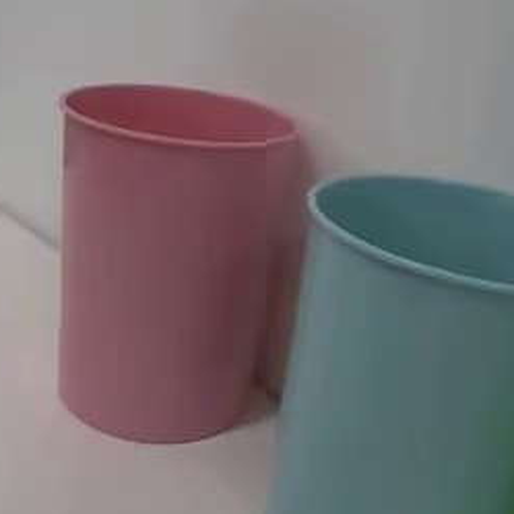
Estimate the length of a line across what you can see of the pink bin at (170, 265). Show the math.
Actual span ≈ 26.6 cm
Edges: (182, 443), (185, 90)
Apparent span = √((185 − 182)² + (443 − 90)²) = 353 px
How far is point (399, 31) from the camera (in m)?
0.51
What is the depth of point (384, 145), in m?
0.54
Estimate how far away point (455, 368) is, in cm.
35.5
